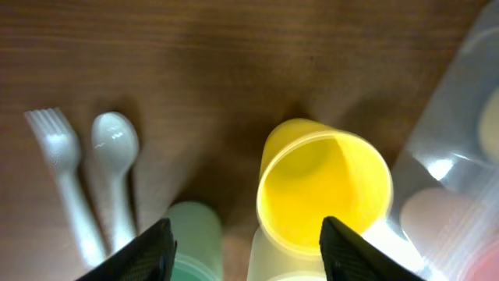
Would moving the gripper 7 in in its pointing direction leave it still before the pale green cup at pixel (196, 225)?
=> no
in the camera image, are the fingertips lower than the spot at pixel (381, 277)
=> no
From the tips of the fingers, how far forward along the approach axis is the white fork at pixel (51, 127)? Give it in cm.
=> approximately 12.5 cm
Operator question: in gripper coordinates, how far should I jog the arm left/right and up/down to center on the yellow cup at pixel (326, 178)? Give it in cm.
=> right 6.0 cm, down 4.2 cm
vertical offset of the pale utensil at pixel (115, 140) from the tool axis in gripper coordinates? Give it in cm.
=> down 2.3 cm
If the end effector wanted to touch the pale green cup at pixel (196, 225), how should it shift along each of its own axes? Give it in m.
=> left 0.042 m, down 0.076 m, forward 0.079 m
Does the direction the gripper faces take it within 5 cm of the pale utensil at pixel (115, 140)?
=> no
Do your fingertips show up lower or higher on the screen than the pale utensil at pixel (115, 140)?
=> lower
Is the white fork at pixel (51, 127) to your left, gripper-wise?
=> yes
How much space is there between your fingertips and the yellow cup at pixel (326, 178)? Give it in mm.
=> approximately 120 mm
